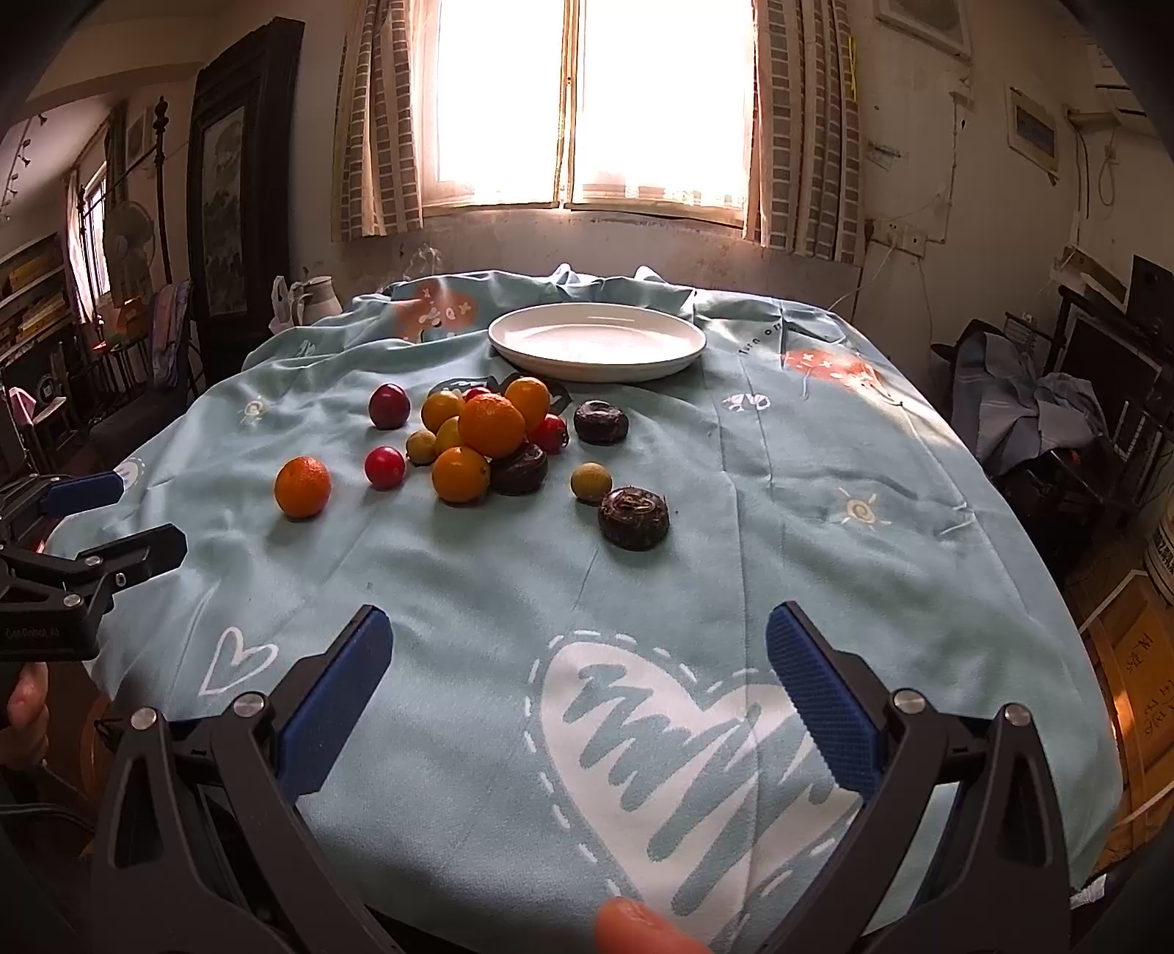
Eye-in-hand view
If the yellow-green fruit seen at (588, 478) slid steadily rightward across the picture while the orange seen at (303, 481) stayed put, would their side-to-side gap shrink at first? no
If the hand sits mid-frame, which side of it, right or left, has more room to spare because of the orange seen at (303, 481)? right
